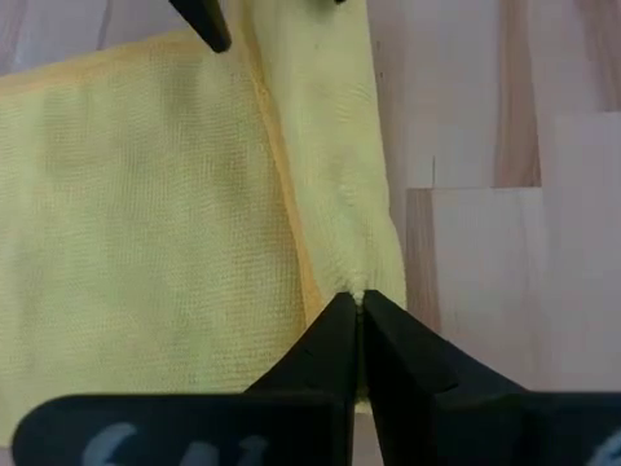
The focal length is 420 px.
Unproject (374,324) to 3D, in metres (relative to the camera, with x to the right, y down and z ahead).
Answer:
(0.013, 0.019, 0.085)

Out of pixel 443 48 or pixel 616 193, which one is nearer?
pixel 616 193

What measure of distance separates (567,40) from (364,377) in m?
0.14

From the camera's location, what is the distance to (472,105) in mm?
146

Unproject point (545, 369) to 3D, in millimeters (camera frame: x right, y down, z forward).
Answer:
(69, 40, 121)

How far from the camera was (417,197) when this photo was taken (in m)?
0.14

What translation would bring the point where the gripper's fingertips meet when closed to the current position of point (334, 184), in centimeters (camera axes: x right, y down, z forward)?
(-0.4, -3.5, 2.3)

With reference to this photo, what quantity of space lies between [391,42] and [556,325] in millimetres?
115

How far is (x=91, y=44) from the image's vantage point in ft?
0.61

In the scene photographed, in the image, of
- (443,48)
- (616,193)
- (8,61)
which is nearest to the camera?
(616,193)

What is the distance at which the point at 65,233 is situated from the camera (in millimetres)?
164

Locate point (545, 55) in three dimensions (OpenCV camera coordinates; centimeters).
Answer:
(8.3, -6.3, 14.6)

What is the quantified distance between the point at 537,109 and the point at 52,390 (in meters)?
0.20

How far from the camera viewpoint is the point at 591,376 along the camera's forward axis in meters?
0.12

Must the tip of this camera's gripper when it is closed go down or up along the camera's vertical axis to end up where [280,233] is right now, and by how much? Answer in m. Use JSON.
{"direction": "up", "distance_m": 0.020}

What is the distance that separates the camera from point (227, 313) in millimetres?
140

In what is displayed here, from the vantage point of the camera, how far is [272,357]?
0.13m

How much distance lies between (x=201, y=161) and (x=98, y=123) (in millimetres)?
53

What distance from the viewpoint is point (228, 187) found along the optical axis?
0.501 feet

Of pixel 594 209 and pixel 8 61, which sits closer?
pixel 594 209

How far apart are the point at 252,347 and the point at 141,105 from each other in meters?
0.11

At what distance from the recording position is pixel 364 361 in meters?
0.09

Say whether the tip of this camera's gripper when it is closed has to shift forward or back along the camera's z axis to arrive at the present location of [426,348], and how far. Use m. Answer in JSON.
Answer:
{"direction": "back", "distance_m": 0.038}

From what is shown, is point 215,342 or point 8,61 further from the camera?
point 8,61

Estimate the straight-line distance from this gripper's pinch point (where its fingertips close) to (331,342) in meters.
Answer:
0.04

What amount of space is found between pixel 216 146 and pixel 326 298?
0.08 metres

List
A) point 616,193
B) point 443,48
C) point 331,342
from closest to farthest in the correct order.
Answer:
point 331,342 < point 616,193 < point 443,48
